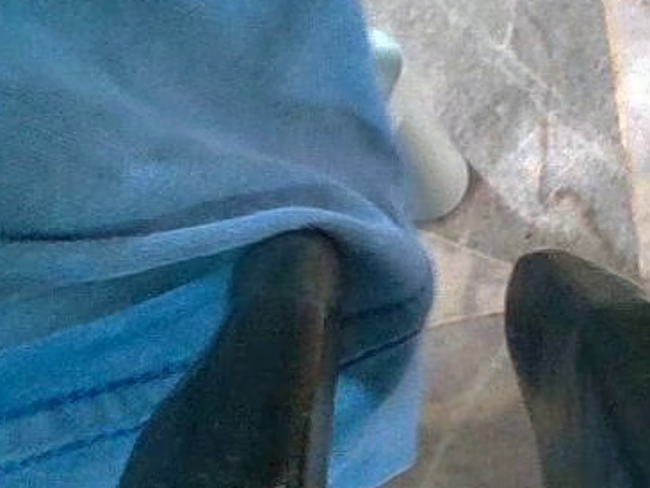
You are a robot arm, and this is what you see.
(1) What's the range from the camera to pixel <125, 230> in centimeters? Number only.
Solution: 9.1
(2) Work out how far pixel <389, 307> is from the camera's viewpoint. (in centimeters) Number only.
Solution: 10.8
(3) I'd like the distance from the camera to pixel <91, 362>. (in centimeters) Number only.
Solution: 9.6
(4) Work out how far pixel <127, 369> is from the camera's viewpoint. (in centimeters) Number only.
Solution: 9.8
